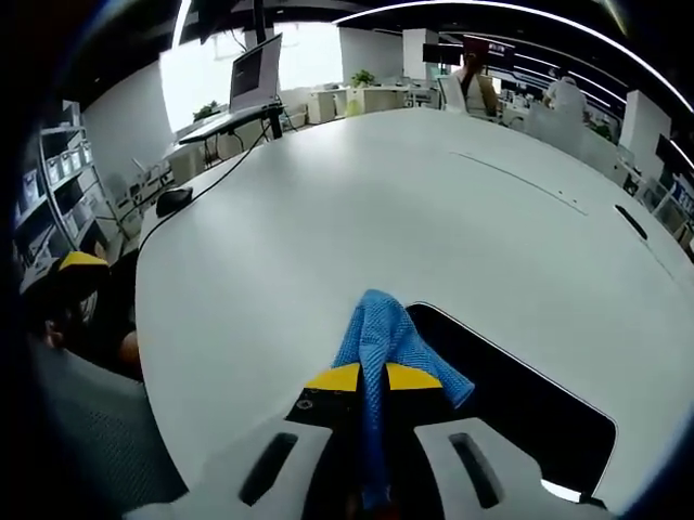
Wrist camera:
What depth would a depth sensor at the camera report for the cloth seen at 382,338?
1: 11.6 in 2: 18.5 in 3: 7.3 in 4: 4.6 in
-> 4
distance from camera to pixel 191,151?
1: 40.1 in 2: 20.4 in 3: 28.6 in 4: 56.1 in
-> 4
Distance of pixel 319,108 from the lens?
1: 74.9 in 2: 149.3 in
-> 2
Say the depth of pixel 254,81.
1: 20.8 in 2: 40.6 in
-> 1
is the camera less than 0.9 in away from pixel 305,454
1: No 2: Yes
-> 1
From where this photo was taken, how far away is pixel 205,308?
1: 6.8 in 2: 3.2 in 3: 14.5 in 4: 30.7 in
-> 1
